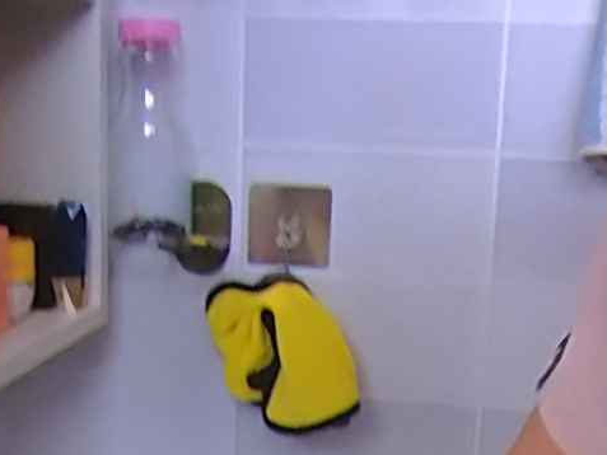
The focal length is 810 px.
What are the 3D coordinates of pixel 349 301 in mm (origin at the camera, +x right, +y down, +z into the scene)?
(38, 62, 684)

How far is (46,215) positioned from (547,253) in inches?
15.73

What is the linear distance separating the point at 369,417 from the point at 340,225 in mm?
168

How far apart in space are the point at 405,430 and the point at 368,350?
7.6 cm

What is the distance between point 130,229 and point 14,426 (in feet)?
0.65

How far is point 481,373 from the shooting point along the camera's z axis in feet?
2.21

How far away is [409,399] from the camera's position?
68.7cm

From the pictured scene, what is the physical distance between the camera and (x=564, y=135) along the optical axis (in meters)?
0.65

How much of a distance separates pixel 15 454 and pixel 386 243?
14.65 inches

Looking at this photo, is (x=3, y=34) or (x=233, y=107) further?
(x=233, y=107)

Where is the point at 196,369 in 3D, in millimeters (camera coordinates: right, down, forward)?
(-106, 141, 808)

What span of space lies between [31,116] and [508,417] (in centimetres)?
48.1

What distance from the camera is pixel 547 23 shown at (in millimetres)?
632

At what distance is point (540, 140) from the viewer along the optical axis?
648 millimetres

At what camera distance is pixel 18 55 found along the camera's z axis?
678 millimetres

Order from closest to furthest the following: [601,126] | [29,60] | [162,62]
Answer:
1. [601,126]
2. [162,62]
3. [29,60]

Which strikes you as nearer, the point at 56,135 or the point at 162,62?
the point at 162,62

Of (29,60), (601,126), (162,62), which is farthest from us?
(29,60)

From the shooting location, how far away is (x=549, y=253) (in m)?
0.66

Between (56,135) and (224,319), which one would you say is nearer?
(224,319)

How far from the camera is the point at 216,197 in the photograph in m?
0.70

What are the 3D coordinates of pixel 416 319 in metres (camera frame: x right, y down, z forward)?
(0.094, 0.076, 0.676)

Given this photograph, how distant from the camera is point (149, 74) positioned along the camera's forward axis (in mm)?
640
